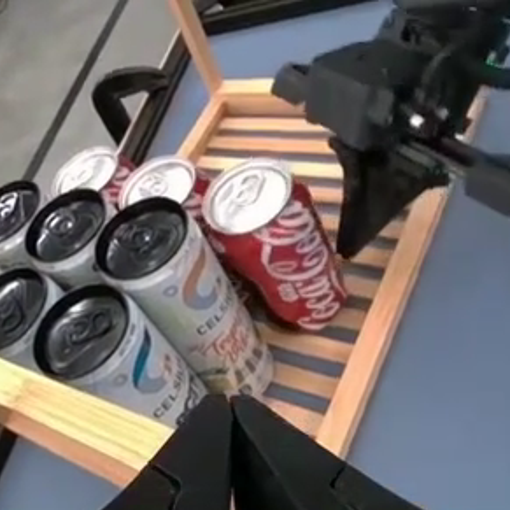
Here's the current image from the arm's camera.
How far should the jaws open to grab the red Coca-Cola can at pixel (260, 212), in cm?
The physical width of the red Coca-Cola can at pixel (260, 212) comes out to 5.9 centimetres.
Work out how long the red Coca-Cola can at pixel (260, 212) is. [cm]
The maximum extent of the red Coca-Cola can at pixel (260, 212) is roughly 12.1 centimetres.
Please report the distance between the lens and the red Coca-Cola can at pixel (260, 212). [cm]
The red Coca-Cola can at pixel (260, 212) lies at roughly 32.6 centimetres from the camera.
